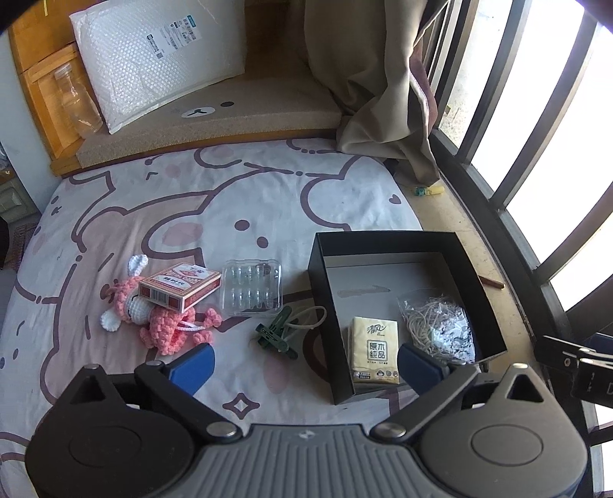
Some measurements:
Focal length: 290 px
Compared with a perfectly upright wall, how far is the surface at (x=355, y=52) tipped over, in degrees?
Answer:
About 16°.
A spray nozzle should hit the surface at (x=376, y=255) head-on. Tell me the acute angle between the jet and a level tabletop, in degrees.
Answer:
About 7°.
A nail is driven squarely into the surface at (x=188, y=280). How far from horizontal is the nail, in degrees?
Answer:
About 51°.
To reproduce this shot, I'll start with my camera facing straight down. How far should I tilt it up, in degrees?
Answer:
About 38°.
